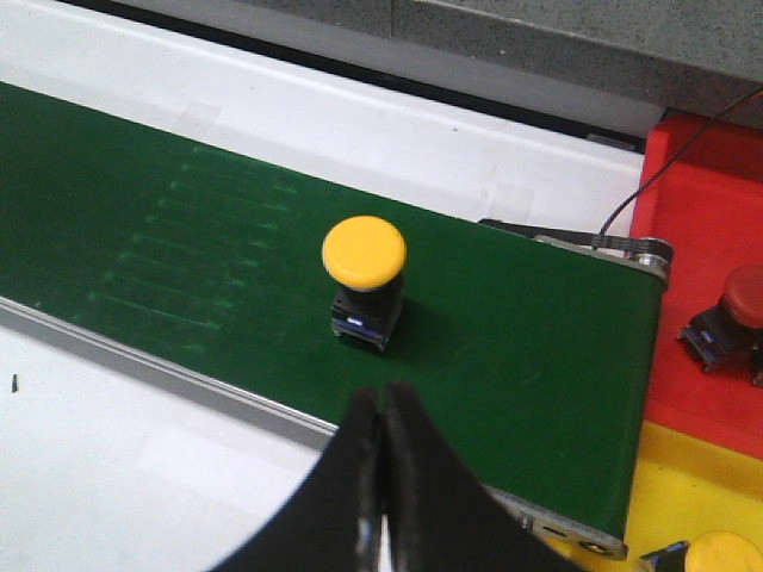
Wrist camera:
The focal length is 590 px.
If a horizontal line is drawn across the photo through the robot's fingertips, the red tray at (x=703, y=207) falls above it.
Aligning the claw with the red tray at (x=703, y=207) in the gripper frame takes 24.0 cm to the right and 4.0 cm down.
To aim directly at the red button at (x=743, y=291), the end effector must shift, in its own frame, down.
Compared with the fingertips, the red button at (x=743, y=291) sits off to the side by 19.6 cm to the right.
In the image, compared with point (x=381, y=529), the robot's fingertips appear higher.
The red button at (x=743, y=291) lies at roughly 32.4 cm from the camera.
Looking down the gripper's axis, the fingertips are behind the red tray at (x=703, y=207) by 33.7 cm.
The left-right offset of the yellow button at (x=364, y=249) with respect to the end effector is 1.0 cm to the left.
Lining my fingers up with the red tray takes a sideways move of 24.0 cm to the right.
